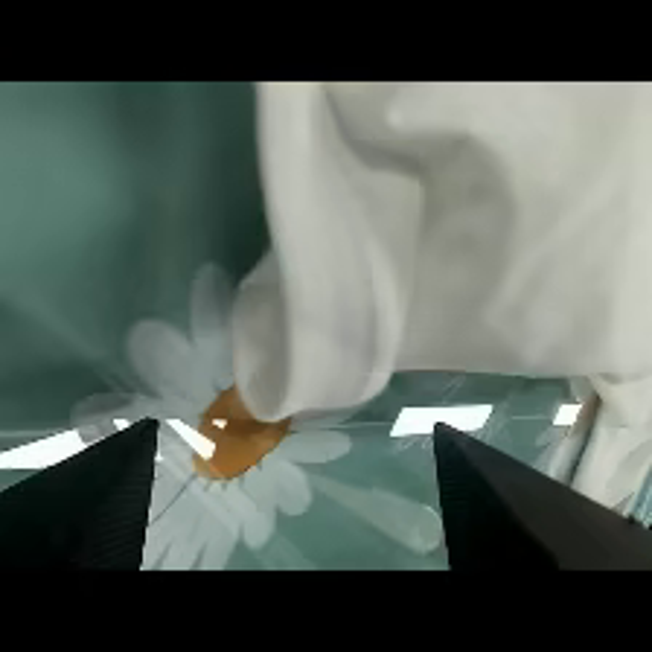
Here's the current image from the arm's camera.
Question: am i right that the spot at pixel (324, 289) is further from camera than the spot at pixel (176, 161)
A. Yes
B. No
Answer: A.

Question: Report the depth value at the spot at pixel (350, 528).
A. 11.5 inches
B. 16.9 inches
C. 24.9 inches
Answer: A.

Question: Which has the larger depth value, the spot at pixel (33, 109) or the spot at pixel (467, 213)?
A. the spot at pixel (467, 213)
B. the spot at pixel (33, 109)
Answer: A.

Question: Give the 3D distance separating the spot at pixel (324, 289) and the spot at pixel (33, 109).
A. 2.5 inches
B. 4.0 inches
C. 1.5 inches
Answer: B.

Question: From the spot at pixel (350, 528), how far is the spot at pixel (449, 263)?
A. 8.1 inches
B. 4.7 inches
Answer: B.

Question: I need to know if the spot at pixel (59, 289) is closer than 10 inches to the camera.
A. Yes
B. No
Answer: A.

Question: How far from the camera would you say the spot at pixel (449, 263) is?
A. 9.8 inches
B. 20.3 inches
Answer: A.

